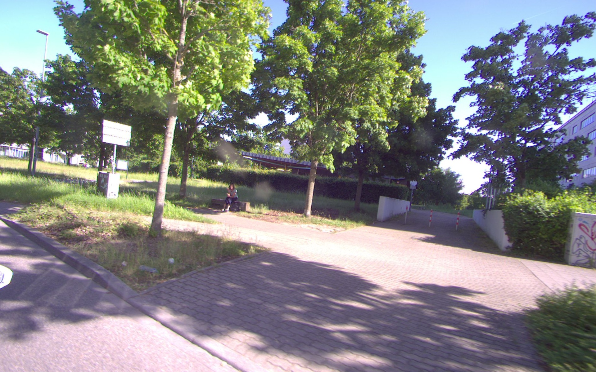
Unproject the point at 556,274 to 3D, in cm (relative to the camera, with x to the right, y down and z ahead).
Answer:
(628, 189, 749)

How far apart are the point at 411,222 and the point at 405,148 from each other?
4220 mm

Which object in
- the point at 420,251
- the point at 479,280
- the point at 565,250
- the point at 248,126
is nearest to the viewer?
the point at 479,280

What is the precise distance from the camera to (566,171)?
15701 mm

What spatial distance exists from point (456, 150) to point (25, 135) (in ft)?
93.6

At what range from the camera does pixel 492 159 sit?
55.7 ft

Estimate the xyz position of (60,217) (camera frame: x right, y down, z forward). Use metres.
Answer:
(-5.26, 0.48, 6.75)

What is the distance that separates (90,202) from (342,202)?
1874 centimetres

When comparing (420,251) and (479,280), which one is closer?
(479,280)

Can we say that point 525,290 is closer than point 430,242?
Yes

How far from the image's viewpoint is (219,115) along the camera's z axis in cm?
1588

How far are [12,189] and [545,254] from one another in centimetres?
1783

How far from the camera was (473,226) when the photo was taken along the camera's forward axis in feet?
60.9

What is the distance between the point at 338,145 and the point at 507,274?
587 cm

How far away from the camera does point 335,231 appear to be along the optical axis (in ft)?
36.6

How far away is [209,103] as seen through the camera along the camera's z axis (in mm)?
6393

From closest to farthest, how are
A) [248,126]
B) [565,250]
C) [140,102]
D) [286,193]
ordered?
[140,102] < [565,250] < [248,126] < [286,193]

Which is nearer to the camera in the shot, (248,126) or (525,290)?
(525,290)

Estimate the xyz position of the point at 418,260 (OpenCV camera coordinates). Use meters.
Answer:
(2.94, 1.57, 7.52)

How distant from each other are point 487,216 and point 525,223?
594cm

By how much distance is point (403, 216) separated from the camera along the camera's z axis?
2190cm

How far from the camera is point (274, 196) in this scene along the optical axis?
2485cm

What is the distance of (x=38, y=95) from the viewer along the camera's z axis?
2399 cm
